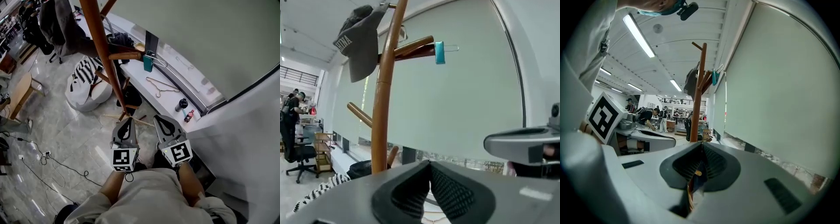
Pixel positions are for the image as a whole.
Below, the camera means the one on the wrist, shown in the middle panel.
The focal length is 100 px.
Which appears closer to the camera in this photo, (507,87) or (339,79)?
(507,87)

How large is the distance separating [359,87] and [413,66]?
108.6 cm

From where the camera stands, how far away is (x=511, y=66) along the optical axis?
493 mm

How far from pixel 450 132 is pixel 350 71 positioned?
638 mm

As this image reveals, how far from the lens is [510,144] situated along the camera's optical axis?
0.307 ft

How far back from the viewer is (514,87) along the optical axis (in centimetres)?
48.2

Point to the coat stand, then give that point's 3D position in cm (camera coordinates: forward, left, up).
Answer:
[385,93], at (19.5, 6.8, 3.7)

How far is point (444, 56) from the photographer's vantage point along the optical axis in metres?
0.212

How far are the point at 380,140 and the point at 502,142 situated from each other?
195 mm

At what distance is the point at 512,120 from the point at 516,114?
0.045 metres

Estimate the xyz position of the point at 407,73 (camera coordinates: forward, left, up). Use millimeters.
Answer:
(956, 127, 371)

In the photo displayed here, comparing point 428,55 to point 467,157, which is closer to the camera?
point 428,55

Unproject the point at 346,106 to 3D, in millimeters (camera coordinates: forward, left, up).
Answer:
(1715, 1391, 92)

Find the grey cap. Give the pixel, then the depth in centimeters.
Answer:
(359, 40), 20.2 centimeters

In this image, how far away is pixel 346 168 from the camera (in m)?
1.203

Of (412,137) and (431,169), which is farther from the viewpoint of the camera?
(412,137)

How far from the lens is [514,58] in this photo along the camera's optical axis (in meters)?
0.483

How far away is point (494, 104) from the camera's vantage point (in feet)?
1.776

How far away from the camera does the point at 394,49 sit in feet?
0.695
